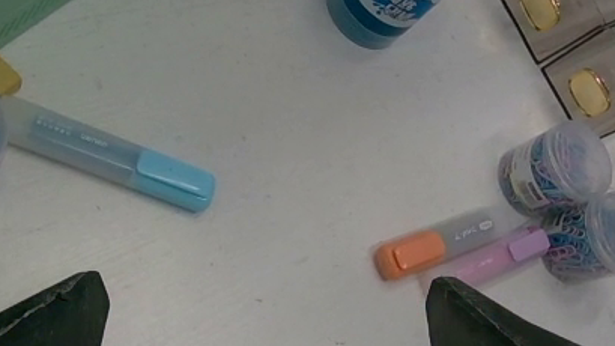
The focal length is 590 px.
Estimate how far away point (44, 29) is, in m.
0.325
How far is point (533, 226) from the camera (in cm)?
44.0
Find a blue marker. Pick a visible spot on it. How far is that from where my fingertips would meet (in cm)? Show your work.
Where the fingertips would meet: pixel (263, 288), depth ≈ 14.9 cm
Blue marker: pixel (44, 133), depth ≈ 29.7 cm
Forward = object depth - fingertip depth = 29.7 - 14.9 = 14.8 cm
Right of the fingertips ≈ -11.6 cm
Down from the fingertips ≈ -6.2 cm
Straight-line distance = sqrt(forward^2 + right^2 + down^2) = sqrt(14.8^2 + (-11.6)^2 + (-6.2)^2) = 19.8 cm
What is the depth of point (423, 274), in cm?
38.9
